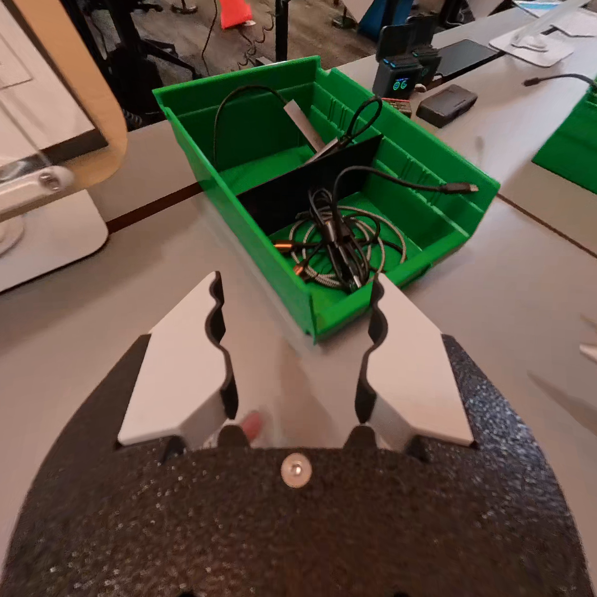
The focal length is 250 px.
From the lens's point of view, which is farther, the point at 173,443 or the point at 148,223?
the point at 148,223

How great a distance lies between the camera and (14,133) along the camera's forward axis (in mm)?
173

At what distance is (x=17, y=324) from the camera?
0.237 m

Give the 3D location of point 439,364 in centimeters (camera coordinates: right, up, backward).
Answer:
(4.4, -2.1, -7.8)

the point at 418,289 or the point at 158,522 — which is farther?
the point at 418,289

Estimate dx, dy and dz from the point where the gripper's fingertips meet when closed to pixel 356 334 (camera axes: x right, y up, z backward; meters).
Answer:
(0.059, -0.052, -0.105)

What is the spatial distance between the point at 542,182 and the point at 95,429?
0.604 metres

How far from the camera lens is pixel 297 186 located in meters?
0.269

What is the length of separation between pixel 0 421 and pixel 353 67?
78.7 centimetres

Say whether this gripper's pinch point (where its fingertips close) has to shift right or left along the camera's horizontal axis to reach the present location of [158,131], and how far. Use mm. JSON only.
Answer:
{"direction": "left", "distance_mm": 219}

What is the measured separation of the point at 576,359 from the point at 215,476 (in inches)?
14.67

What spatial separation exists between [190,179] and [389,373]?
372 mm

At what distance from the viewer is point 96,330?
24.0cm

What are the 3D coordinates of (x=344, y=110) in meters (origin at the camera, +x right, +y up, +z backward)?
(0.058, 0.235, -0.314)

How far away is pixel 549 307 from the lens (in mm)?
289

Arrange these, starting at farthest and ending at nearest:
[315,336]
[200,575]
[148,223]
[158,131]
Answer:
1. [158,131]
2. [148,223]
3. [315,336]
4. [200,575]

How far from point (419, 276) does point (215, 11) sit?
377.0cm

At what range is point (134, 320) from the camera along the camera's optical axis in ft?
0.813

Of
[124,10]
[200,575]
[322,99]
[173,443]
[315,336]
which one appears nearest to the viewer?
[200,575]

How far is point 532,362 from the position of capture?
25.6 centimetres

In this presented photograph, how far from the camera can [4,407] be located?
205mm

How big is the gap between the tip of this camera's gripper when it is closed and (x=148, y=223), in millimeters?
251

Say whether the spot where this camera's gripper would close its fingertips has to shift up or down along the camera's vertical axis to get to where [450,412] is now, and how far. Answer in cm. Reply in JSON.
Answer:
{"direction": "down", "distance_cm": 4.4}

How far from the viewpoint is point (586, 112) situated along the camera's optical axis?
0.355 metres

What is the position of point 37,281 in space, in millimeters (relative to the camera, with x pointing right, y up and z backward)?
(-270, 18, -259)

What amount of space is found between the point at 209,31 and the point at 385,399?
11.185 feet

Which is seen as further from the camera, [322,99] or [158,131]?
[158,131]
